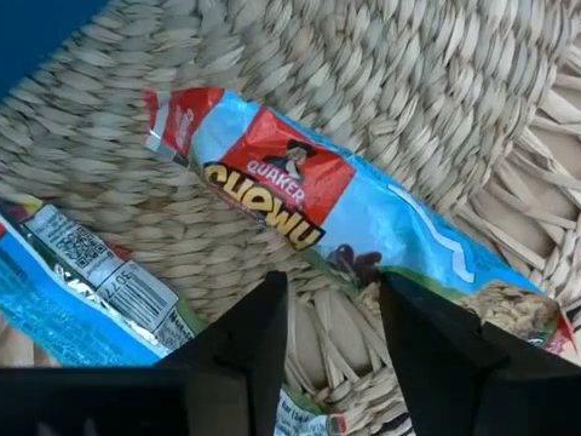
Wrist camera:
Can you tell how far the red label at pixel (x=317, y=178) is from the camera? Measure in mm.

99

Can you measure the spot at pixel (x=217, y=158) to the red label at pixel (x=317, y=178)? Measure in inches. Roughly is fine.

1

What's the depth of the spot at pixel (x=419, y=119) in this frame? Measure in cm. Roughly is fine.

12

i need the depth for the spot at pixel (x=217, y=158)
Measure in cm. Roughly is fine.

10

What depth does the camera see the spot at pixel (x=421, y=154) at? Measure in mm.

125

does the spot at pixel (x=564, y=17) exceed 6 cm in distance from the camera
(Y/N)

Y

